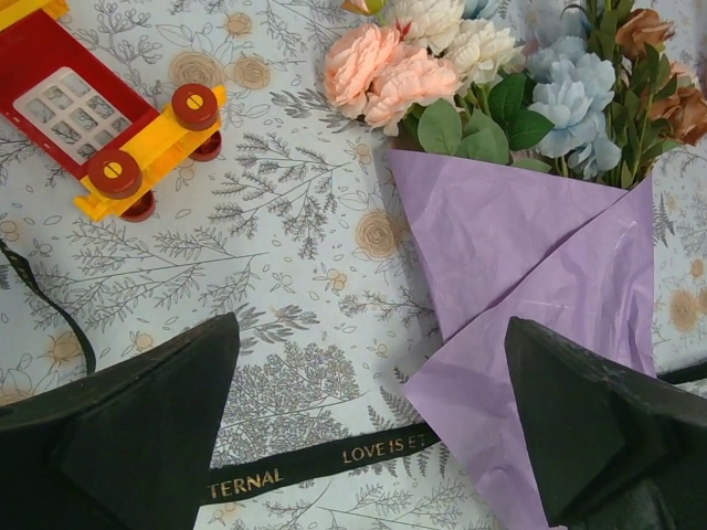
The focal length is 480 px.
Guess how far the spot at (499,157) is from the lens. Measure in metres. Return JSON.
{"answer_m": 0.380}
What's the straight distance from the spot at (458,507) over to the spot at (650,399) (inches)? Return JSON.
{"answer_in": 14.2}
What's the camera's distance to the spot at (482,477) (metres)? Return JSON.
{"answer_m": 0.349}
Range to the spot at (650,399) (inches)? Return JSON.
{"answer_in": 3.1}
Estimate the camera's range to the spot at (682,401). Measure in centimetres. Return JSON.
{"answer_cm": 7.7}
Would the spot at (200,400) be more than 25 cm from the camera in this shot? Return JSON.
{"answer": false}
